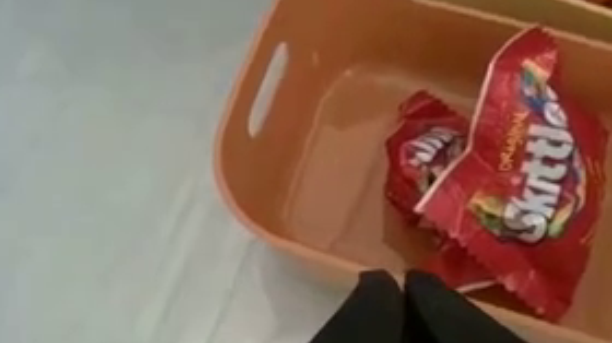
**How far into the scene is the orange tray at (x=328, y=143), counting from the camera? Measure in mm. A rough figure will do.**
253 millimeters

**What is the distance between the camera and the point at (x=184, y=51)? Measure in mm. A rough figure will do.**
278 millimeters

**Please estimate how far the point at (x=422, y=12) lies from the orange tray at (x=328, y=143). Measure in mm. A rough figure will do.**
55 millimeters

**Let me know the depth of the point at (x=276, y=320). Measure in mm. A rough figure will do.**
233 millimeters

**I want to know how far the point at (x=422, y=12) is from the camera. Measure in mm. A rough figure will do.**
235 millimeters

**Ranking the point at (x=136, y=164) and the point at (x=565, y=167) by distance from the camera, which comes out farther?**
the point at (x=136, y=164)

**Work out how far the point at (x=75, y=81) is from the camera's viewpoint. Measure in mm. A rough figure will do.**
275 millimeters

